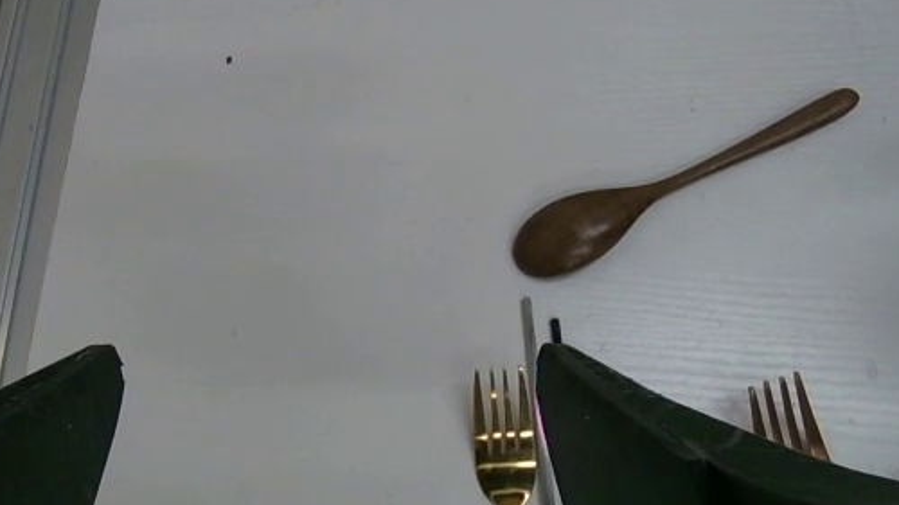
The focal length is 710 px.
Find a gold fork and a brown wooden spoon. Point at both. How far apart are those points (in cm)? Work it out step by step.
Gold fork: at (507, 444), depth: about 28.8 cm
Brown wooden spoon: at (567, 234), depth: about 30.1 cm
Offset in the image plane: about 9.2 cm
Depth offset = 30.1 - 28.8 = 1.3 cm
Distance = sqrt(offset in the image plane^2 + depth offset^2) = sqrt(9.2^2 + 1.3^2) = 9.3 cm
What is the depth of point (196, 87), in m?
0.36
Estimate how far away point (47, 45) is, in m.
0.41
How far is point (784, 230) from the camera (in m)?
0.30
